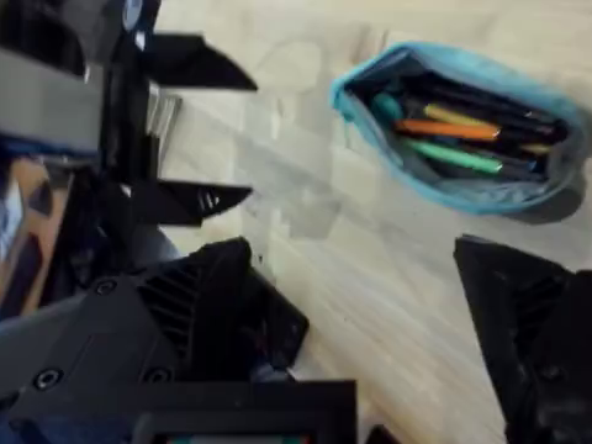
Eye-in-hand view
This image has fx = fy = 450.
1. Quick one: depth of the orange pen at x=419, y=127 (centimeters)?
Somewhere near 39.5cm.
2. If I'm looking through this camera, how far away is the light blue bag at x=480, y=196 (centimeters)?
Approximately 32.4cm.
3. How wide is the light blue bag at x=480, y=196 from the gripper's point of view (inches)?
It's about 4.1in across.
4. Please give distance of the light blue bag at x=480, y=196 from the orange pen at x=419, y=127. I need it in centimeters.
Just about 10.1cm.
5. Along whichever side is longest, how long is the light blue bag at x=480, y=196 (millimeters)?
My estimate is 191mm.
